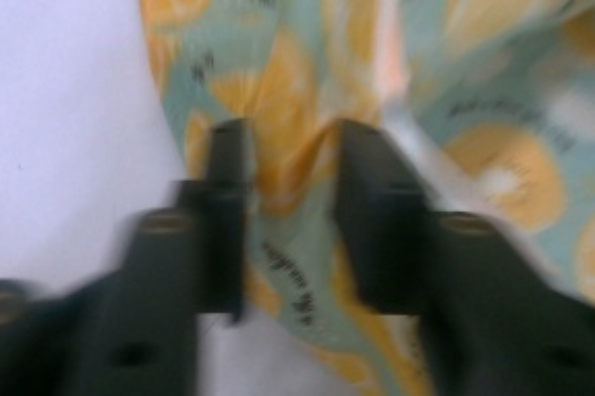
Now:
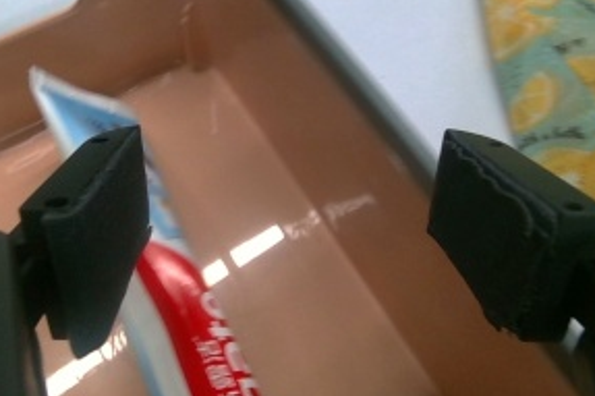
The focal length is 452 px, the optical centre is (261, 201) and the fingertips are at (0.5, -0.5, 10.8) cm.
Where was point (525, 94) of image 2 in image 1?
[189, 142]
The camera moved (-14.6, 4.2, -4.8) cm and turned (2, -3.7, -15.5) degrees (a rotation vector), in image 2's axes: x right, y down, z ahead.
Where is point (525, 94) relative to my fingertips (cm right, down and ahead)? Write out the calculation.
Same point in image 1: (189, 142)
Lens distortion: small
Corrected for the turn = (189, 142) rotated by (-2, 3.7, 15.5) degrees = (235, 145)
Parallax in x = 235 - 525 = -290 px
Pixels from centre = 235 - 261 = -26 px
Depth = (focal length · move right - pixels from centre · move ahead) / parallax = (452 · (-14.6) - (-26) · (-4.8)) / (-290) = (-6599.2 - 124.8) / (-290) = -6724 / (-290) = 23.2 cm
Right of the camera ≈ 13.7 cm
Down from the camera ≈ -5.6 cm
From the fingertips = (right, down, depth) - fingertips = (13.7, -5.6, 23.2) - (0.5, -0.5, 10.8) = (13.2, -5.1, 12.4) cm
Between the fingers? no
